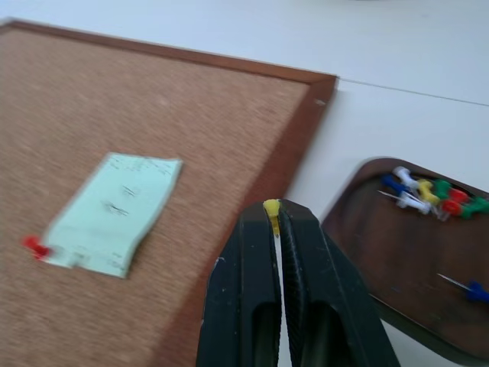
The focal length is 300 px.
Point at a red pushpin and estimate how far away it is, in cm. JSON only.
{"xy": [41, 251], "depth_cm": 14.3}
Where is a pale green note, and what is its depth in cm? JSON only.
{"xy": [95, 233], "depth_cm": 15.1}
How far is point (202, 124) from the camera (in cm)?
20.6
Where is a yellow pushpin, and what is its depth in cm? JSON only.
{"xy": [425, 185], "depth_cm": 16.0}
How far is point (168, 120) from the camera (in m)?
0.211
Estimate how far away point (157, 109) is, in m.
0.220
